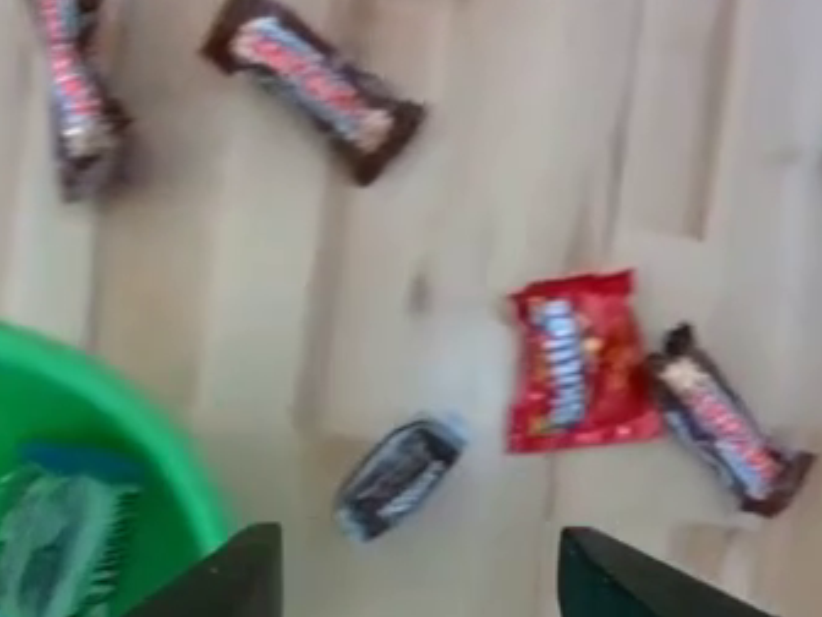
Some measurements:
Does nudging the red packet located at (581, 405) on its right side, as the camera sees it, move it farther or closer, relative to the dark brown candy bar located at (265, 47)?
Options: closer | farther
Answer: closer
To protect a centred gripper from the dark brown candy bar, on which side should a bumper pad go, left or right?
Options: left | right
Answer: left
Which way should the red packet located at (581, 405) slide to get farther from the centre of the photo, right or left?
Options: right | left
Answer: right
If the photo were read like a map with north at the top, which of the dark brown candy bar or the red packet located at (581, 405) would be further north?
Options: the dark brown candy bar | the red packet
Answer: the dark brown candy bar
